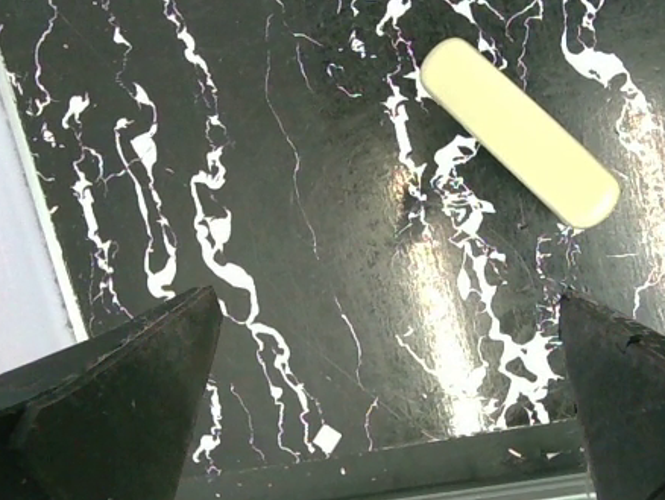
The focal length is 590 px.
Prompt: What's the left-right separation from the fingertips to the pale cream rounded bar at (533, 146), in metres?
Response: 0.060 m to the right.

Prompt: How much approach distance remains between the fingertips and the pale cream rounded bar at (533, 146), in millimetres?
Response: 104 mm.

